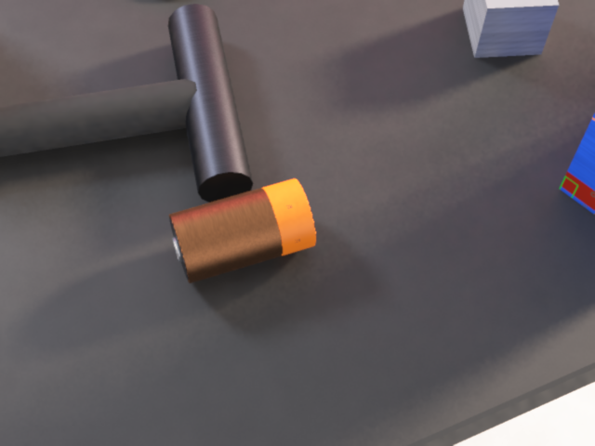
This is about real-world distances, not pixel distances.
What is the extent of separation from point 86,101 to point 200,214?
92 millimetres

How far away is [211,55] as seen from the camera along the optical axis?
0.463 metres

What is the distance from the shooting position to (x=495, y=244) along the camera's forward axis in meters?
0.436

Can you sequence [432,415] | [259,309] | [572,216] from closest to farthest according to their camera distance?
[432,415] → [259,309] → [572,216]

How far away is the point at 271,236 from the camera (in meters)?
0.406

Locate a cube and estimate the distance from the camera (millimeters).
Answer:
[509, 26], 479 millimeters

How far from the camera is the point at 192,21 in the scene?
473 mm

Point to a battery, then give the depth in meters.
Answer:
(243, 229), 0.403 meters

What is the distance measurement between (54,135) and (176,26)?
8.8 cm

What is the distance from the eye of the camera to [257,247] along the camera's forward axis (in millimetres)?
407

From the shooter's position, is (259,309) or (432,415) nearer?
(432,415)

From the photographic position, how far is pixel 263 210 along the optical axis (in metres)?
0.406

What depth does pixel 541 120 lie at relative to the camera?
1.561 feet

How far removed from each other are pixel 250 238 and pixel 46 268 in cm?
10.1

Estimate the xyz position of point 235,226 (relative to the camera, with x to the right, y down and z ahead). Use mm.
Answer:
(-27, 1, 403)

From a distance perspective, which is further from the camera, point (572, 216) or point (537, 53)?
point (537, 53)

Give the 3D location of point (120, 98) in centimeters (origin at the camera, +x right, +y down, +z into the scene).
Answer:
(-8.7, -6.1, 44.7)

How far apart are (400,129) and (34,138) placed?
18.4 cm

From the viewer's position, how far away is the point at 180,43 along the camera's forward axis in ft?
1.540
